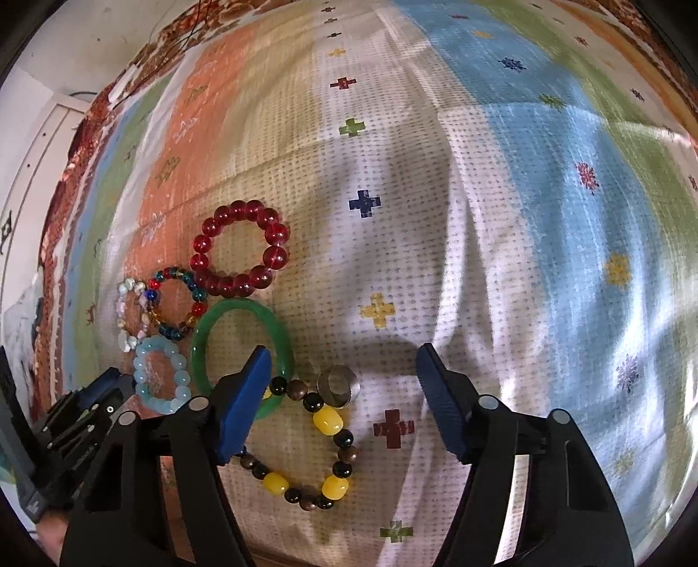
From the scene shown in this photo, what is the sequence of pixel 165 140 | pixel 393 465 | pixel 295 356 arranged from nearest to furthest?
pixel 393 465 < pixel 295 356 < pixel 165 140

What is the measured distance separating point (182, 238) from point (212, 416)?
0.158 metres

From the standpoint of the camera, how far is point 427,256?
12.1cm

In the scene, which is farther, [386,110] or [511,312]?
[386,110]

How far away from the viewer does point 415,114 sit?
139mm

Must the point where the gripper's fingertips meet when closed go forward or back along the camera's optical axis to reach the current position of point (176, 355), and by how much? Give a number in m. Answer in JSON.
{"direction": "forward", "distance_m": 0.025}

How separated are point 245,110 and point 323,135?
10.3 cm

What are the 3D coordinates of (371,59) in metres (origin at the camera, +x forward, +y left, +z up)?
(0.164, -0.019, 0.189)

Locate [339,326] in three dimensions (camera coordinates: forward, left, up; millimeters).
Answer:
(128, 4, -20)

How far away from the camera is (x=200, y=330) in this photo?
0.154 metres

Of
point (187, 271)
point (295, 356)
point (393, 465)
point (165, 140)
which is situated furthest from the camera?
point (165, 140)

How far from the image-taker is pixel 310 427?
12.2 centimetres

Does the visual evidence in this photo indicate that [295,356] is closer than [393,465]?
No

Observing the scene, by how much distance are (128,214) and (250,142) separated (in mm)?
179

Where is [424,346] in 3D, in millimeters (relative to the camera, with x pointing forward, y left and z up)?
(105, -31, -25)

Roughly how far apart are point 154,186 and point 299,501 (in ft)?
0.986

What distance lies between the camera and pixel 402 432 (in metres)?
0.109

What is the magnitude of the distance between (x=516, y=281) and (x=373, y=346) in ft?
0.247

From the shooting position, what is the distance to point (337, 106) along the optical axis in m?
0.158

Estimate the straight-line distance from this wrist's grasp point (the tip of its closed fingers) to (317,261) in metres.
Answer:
0.053

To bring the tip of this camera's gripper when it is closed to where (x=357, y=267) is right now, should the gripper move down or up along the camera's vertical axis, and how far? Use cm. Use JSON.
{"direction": "up", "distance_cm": 4.6}

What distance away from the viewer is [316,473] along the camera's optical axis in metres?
0.116

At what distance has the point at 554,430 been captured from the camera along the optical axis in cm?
5.2

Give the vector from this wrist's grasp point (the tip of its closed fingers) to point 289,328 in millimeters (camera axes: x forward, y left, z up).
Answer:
(7, 32, 14)

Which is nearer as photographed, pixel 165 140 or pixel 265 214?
pixel 265 214

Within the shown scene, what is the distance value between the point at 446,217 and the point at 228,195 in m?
0.143

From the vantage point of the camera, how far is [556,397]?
0.092 metres
